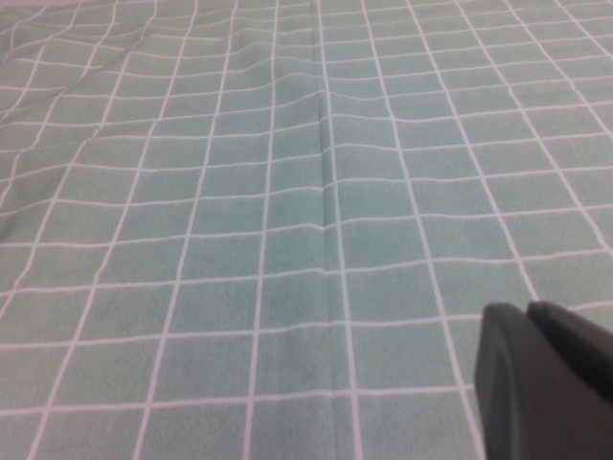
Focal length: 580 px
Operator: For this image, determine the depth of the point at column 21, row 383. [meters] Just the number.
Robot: 0.284
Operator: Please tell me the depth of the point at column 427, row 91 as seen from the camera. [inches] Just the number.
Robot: 18.0
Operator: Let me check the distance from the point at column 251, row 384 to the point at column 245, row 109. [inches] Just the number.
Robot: 10.4
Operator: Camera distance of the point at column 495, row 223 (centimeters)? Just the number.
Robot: 32.8
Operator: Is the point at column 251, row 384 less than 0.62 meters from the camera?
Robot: yes
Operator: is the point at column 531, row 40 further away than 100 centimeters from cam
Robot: no
